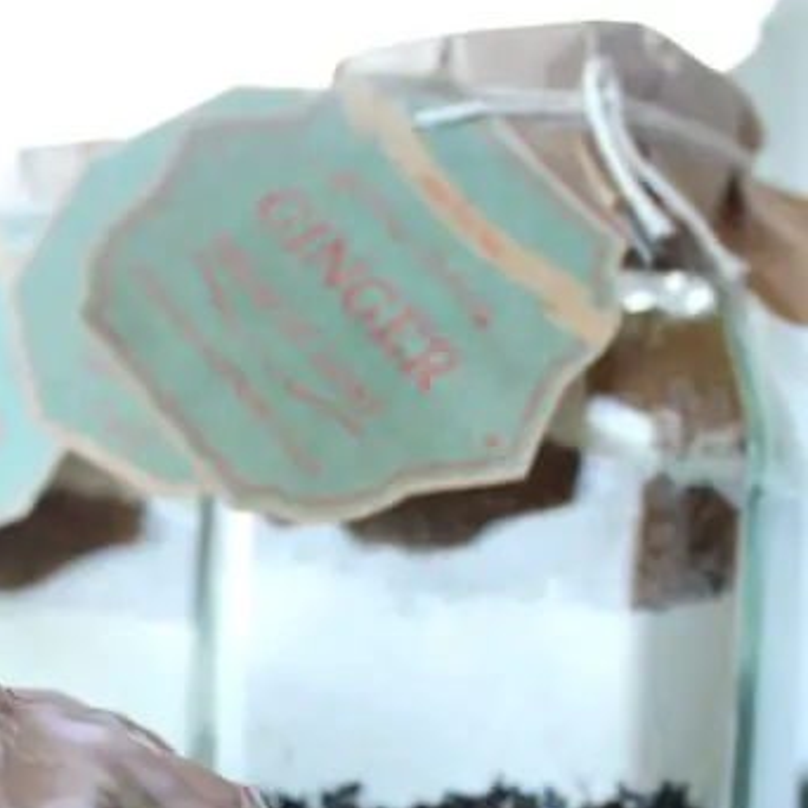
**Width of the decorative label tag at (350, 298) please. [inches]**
3.7 inches

